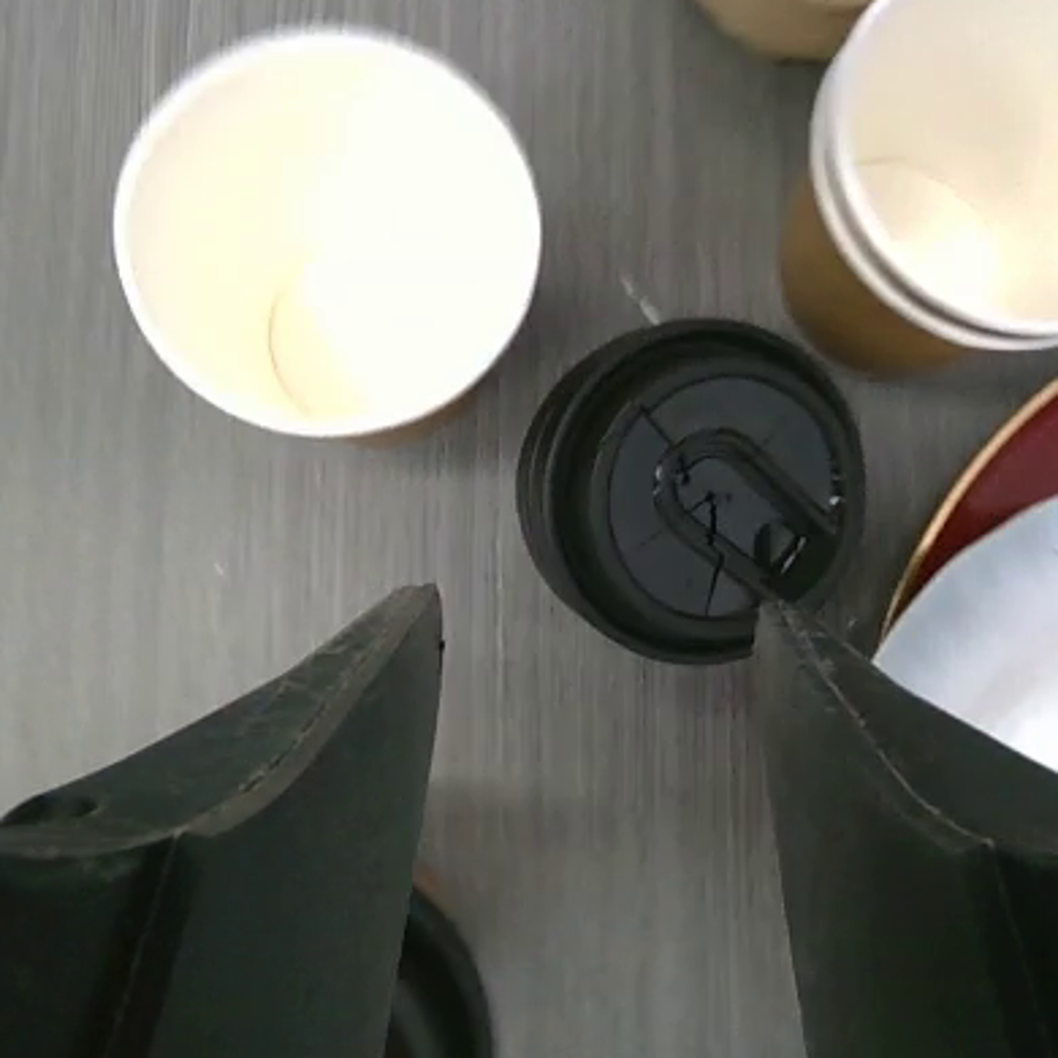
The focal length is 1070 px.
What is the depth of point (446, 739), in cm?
30.5
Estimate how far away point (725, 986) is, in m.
0.305
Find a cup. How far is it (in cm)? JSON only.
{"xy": [326, 215], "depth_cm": 28.8}
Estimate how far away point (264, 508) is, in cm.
30.6
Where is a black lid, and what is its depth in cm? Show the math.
Position in the image: (690, 473)
Endpoints: (557, 590), (827, 380)
Size in the image = sqrt((827 - 557)**2 + (590 - 380)**2) = 342 px
True size ~ 8.9 cm
Depth = focal length * true size / size in the image = 1070 * 8.9 / 342 = 27.8 cm
